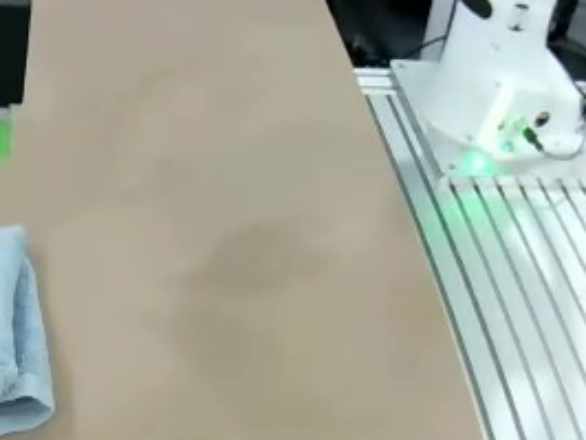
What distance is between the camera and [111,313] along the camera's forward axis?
532 mm

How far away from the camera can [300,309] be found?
0.561 metres

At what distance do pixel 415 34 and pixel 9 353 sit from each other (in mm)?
2312

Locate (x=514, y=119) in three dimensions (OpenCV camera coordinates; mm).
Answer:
(265, -119, 925)

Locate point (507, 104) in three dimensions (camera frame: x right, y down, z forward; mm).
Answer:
(253, -135, 910)

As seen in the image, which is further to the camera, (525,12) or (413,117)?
(413,117)

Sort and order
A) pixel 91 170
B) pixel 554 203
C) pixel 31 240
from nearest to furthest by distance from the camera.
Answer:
pixel 31 240
pixel 91 170
pixel 554 203

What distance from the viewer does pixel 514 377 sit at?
72.1cm

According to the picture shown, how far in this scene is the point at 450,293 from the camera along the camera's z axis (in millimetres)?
788

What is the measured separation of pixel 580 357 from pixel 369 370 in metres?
0.325

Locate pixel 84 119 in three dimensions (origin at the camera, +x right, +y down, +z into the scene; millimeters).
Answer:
(-182, -90, 690)

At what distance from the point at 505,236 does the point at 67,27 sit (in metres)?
0.520

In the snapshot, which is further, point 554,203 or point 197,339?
point 554,203

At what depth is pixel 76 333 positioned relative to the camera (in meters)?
0.518

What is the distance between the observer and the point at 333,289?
579mm

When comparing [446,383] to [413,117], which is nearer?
[446,383]

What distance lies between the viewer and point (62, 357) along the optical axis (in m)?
0.501

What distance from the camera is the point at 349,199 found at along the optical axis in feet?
2.150

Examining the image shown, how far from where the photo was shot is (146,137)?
26.86 inches

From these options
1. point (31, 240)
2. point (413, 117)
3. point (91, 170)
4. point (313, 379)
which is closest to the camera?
point (313, 379)

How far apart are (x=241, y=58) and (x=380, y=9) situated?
201.9 cm

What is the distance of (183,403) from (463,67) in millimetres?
583

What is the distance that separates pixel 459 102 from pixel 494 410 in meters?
0.392
